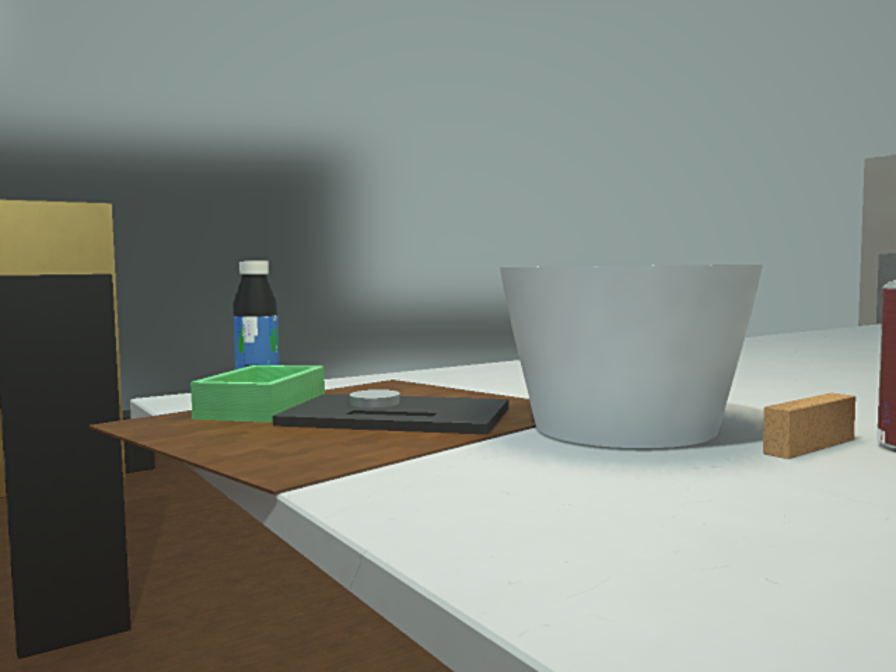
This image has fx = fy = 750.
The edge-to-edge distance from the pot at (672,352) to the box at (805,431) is 3.5 cm.
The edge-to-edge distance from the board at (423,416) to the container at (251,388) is 0.7 cm.
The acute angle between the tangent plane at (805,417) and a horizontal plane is 90 degrees.
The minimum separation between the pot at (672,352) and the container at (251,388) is 21.4 cm.
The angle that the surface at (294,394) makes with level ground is 90 degrees.
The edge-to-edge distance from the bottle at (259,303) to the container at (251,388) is 0.8 cm.
